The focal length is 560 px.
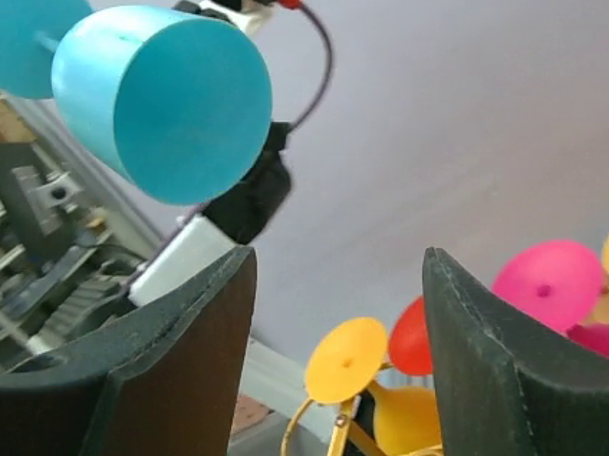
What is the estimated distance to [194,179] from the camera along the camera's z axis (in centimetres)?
24.8

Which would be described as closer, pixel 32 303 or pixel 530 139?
pixel 530 139

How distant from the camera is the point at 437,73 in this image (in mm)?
792

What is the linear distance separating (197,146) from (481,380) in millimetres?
188

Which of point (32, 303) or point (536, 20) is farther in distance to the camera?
point (32, 303)

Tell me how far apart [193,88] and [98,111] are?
0.123 feet

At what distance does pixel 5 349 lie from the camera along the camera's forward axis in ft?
13.206

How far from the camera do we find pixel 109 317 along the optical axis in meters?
0.951

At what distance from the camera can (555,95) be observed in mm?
779

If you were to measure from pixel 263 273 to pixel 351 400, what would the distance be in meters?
0.613

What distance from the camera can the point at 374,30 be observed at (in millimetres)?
777

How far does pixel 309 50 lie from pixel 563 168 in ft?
1.411

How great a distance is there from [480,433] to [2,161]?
0.933 m

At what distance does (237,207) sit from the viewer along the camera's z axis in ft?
1.737

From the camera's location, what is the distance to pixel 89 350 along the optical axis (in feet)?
0.277

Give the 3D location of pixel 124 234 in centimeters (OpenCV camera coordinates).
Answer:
(-30.5, 0.9, 99.2)

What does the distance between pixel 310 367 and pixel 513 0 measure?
22.89 inches

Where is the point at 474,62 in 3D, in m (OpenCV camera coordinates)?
(0.246, -0.240, 0.776)

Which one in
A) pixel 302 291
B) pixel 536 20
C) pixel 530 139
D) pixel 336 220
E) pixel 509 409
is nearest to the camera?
pixel 509 409

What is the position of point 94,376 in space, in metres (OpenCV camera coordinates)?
(-0.025, 0.017, 0.070)

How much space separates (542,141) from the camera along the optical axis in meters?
0.814

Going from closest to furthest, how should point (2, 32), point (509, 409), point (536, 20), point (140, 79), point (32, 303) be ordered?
1. point (509, 409)
2. point (140, 79)
3. point (2, 32)
4. point (536, 20)
5. point (32, 303)
